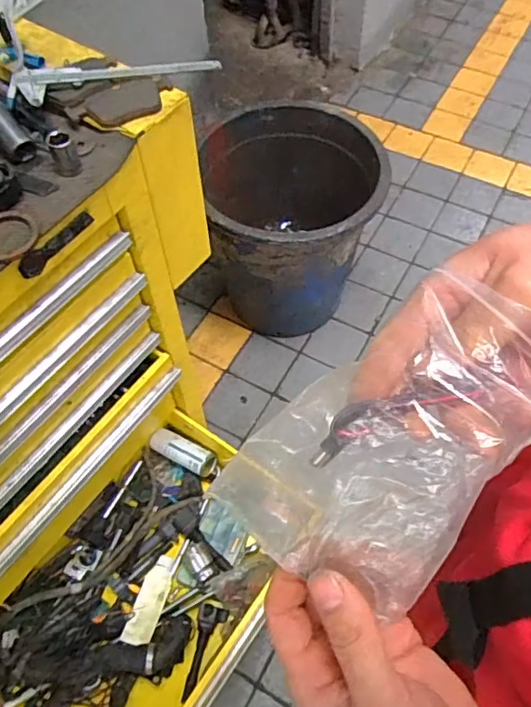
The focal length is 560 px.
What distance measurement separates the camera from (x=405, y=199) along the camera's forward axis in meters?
1.992

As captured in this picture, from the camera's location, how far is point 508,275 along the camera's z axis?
0.259 metres

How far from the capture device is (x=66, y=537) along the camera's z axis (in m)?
1.113

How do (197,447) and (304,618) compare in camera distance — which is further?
(197,447)

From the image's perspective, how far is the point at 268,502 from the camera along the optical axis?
29.9 cm

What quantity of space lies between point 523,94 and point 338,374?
8.135 feet

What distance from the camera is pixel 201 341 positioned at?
165.2cm

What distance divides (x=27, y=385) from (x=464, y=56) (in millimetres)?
2512

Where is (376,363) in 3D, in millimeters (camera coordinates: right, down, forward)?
(58, 5, 289)

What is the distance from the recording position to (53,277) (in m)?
0.629

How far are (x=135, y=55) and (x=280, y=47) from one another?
1217mm

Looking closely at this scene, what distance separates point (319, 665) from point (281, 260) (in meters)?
1.126

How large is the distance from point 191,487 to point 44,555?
313 mm

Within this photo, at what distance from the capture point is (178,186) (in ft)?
2.463

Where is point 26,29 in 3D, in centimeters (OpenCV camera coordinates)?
(-29.9, -40.5, 69.6)

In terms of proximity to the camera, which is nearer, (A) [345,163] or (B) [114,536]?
(B) [114,536]

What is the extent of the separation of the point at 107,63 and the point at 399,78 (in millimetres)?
2015

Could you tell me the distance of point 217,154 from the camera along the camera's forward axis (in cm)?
156.3

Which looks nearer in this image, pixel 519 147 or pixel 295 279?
pixel 295 279

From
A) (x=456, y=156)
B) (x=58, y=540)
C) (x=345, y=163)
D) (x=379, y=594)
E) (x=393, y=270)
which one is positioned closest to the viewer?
(x=379, y=594)

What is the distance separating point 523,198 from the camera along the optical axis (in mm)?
2002

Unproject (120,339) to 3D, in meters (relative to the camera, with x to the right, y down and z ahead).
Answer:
(-0.208, -0.021, 0.796)

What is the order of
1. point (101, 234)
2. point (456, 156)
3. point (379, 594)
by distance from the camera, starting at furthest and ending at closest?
point (456, 156) > point (101, 234) > point (379, 594)
